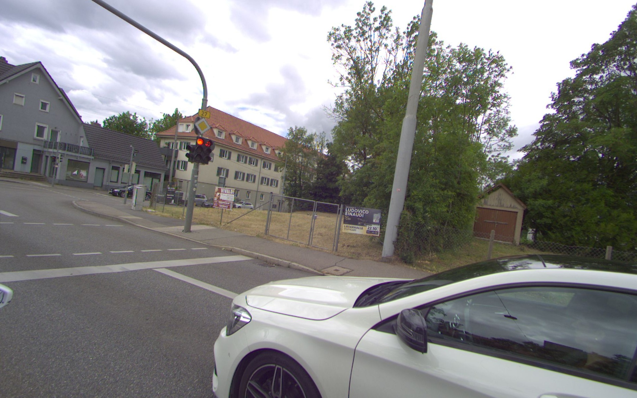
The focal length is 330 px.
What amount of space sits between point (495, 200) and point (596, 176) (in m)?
5.55

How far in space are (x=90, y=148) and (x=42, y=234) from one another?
34.4 m

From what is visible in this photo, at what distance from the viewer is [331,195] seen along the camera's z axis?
46314 mm

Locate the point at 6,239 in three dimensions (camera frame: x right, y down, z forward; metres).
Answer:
(-6.56, 0.63, 6.85)

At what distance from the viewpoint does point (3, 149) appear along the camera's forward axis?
33286 millimetres

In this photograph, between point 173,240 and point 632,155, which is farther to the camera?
point 632,155

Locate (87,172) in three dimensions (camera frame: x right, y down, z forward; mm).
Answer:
(-25934, -3786, 36472)

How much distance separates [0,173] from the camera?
3255cm

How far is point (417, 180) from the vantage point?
10.5 metres

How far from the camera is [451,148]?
530 inches

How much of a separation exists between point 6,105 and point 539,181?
47682 mm

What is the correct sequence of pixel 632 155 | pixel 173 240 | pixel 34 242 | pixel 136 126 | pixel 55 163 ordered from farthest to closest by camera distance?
pixel 136 126 → pixel 55 163 → pixel 632 155 → pixel 173 240 → pixel 34 242

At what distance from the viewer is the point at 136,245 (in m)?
8.15

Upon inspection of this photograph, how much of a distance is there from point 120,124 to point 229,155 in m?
16.1

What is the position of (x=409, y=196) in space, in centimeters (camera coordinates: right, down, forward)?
(296, -36, 1085)

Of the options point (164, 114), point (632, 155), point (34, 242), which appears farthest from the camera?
point (164, 114)

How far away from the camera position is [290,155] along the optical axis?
141ft

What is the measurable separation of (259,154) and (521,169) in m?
44.9

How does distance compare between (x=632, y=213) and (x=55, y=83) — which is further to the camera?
(x=55, y=83)

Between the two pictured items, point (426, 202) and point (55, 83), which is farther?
point (55, 83)

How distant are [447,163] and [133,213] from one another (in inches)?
536

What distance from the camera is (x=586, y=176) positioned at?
19.7 meters

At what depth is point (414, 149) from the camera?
996cm
